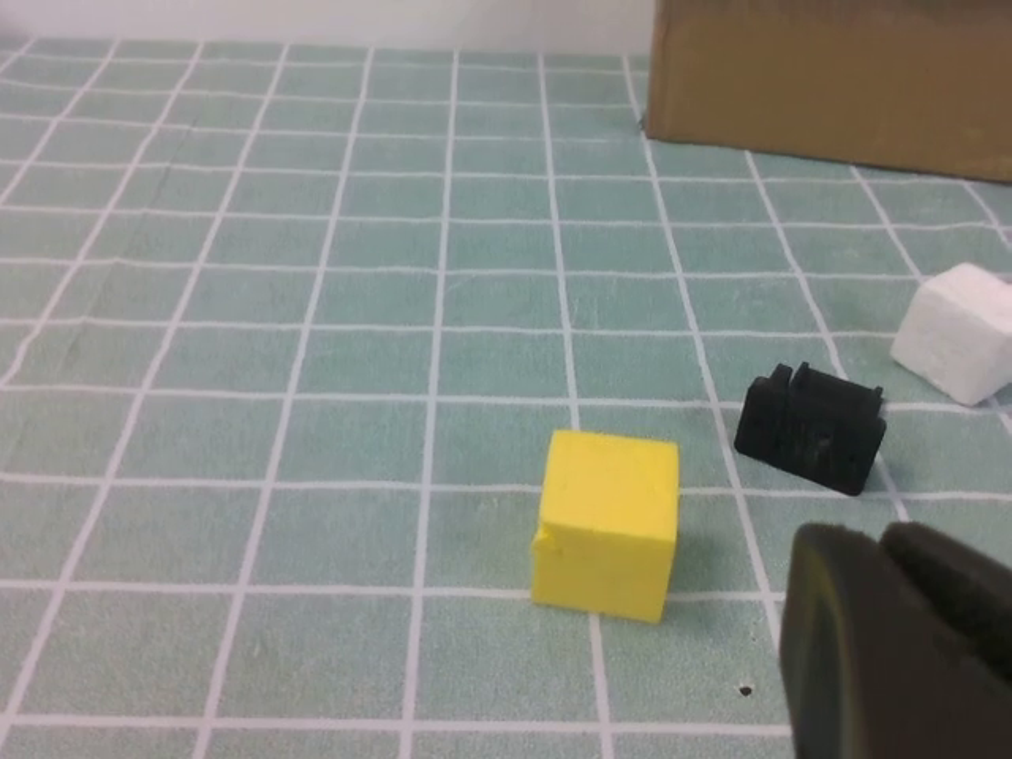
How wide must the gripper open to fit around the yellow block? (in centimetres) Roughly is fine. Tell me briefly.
roughly 3 centimeters
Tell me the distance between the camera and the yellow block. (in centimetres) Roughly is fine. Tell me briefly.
Estimated at 24 centimeters.
